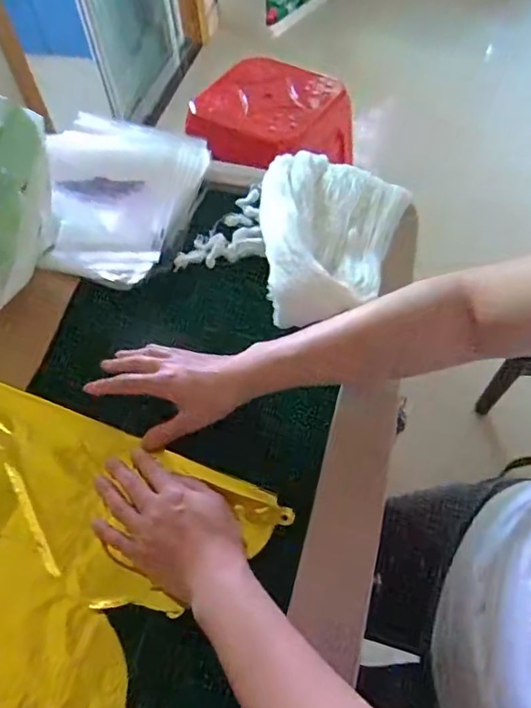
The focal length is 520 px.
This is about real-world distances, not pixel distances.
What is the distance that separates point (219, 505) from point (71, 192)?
0.468 m

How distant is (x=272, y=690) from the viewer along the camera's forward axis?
322mm

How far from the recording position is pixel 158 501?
1.434ft

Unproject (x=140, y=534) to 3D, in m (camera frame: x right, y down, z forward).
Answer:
(-0.102, 0.149, 0.424)

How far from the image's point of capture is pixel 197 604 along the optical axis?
38.5 centimetres

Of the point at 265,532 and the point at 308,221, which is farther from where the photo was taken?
the point at 308,221

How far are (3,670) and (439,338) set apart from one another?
0.433 metres

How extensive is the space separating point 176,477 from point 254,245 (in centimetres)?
29.4

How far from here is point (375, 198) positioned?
65.0 cm

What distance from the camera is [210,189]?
0.706 meters

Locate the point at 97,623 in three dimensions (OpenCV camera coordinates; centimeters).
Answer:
(-13.4, 21.6, 41.2)

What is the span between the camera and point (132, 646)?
15.88 inches

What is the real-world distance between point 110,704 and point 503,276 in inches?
17.39

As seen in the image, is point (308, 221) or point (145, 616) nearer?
point (145, 616)

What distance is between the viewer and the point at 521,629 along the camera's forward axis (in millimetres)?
353

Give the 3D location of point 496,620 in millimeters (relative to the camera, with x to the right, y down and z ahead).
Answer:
(182, 211, 406)

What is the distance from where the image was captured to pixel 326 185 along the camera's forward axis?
651 mm

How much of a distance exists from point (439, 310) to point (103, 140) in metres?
0.540

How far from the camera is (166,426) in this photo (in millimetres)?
493

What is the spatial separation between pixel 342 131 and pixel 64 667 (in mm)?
1209
